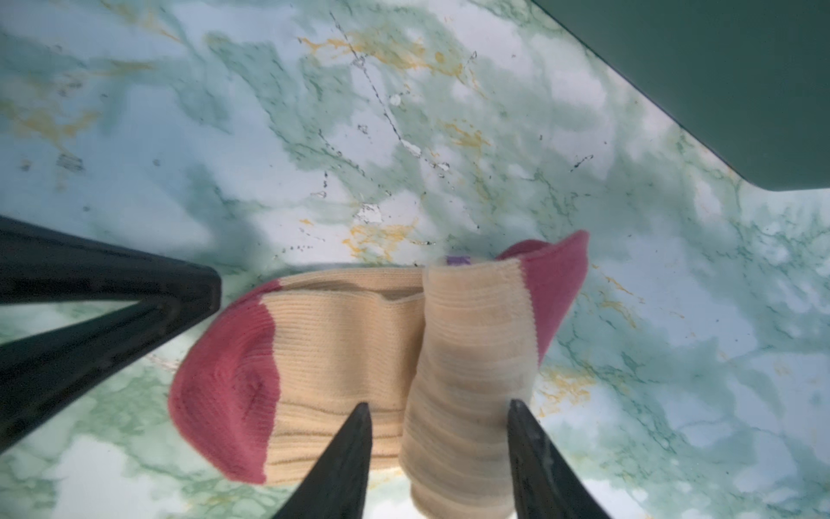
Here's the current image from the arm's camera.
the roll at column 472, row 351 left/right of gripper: right
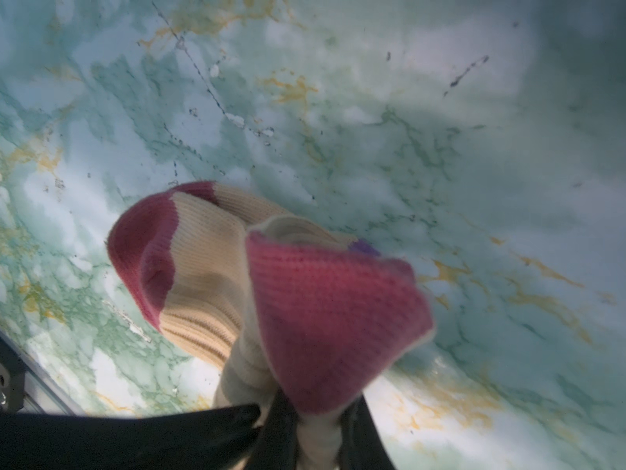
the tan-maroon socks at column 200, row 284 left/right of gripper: left
